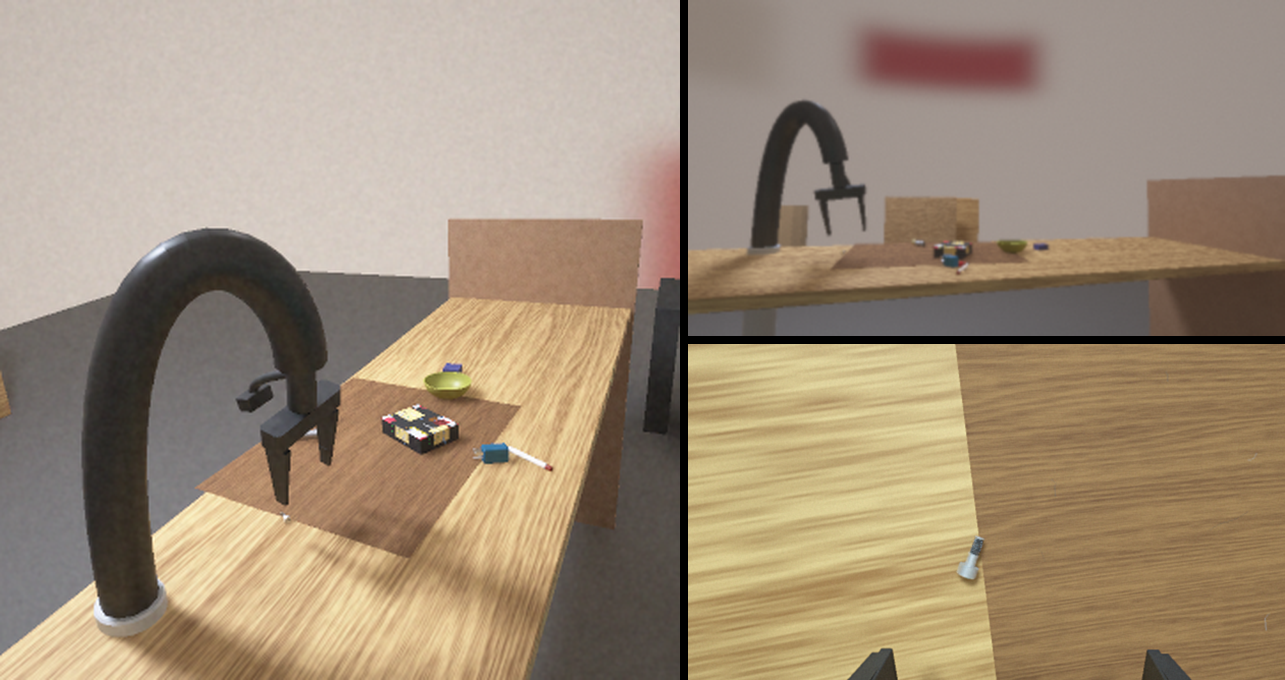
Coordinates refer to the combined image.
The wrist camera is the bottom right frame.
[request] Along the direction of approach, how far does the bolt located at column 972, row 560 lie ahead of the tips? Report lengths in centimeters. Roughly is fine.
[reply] 6 cm
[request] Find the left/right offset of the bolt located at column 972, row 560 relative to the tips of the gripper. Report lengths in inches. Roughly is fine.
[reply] Left 1 in
